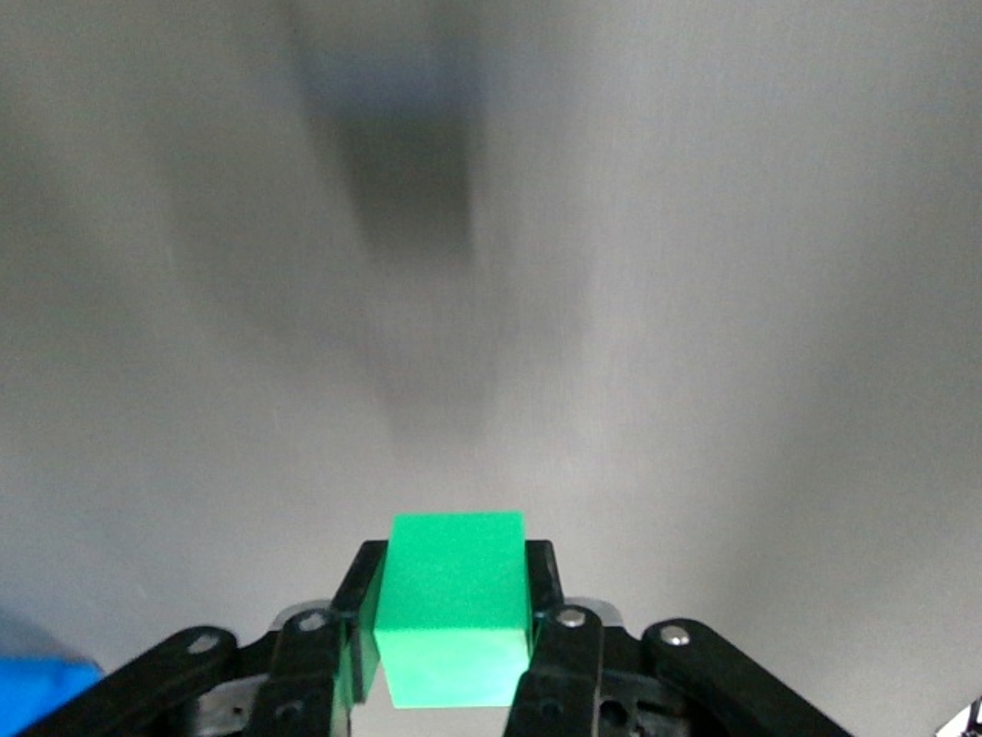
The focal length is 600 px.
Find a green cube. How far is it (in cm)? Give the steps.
Pixel: (456, 607)
Edge pixels: (448, 513), (454, 706)
Size in pixels = √((454 − 448)² + (706 − 513)²) = 193 px
Real size ≈ 4.7 cm
Distance = focal length × real size ÷ size in pixels = 600 × 4.7 ÷ 193 = 14.6 cm
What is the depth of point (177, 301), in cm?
22.2
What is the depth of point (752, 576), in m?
0.32
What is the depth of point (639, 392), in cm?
23.9
